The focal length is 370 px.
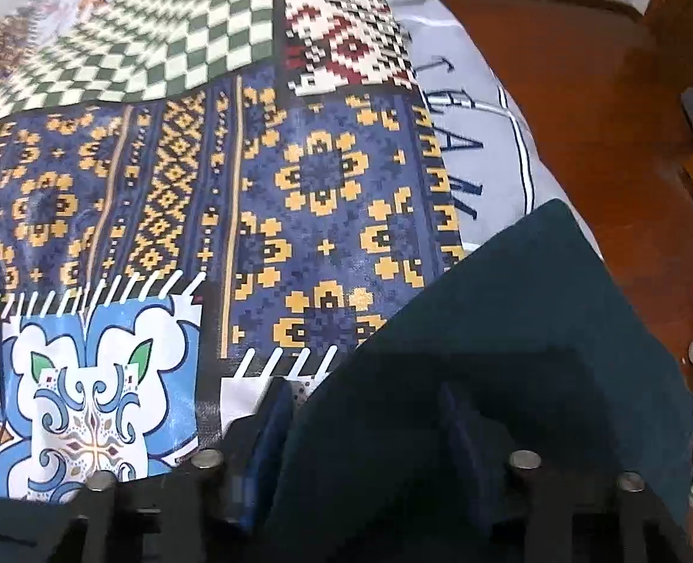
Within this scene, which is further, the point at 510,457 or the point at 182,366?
the point at 182,366

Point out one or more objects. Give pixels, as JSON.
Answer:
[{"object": "wooden floor", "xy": [583, 81]}]

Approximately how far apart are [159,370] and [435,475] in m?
0.104

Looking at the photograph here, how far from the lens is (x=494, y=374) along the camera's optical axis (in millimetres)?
116

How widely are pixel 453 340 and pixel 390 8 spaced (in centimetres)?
21.0

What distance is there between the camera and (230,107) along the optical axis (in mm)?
174

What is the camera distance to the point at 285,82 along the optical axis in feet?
0.559

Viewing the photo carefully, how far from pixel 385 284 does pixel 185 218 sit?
9.4cm

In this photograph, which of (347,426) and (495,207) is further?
(495,207)

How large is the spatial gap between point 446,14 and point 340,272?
0.674ft

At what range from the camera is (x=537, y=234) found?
141 mm

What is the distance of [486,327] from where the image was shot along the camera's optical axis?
0.123 m

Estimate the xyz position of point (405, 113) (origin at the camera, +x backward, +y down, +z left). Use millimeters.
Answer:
(-165, -81, -28)

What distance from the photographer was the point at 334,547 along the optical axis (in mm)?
88

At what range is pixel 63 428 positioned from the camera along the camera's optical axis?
4.85 inches

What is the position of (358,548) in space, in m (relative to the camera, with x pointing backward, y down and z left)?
(-0.087, 0.077, -0.003)

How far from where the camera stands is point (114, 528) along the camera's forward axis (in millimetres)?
51

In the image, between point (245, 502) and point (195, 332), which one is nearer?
point (245, 502)
